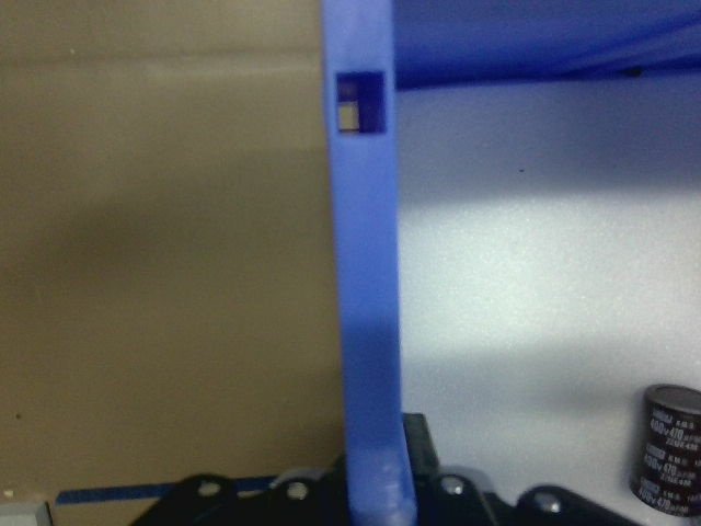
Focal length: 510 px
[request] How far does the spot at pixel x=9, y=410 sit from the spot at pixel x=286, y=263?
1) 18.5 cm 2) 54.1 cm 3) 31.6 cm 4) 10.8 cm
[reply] 1)
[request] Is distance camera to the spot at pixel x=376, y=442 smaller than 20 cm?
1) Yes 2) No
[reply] 1)
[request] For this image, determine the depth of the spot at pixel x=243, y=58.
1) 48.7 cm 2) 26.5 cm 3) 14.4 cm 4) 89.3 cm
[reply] 2)
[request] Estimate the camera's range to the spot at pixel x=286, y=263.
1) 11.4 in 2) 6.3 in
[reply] 1)
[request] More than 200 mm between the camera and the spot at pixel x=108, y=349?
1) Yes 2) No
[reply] 1)
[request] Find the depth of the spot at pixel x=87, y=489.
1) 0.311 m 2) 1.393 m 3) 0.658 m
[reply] 1)
